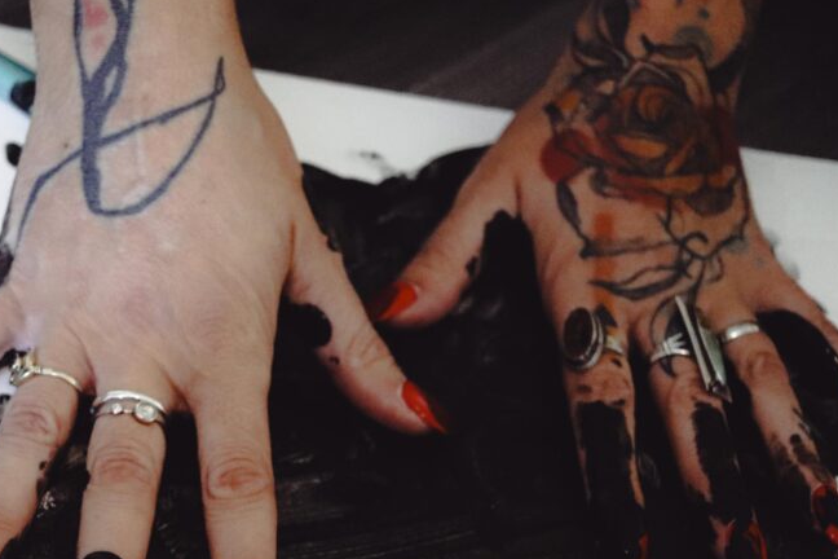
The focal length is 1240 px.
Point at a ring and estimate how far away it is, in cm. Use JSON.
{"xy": [695, 348], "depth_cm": 30.2}
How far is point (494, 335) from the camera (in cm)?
31.5
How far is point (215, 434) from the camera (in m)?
0.273
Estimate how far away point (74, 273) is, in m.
0.289
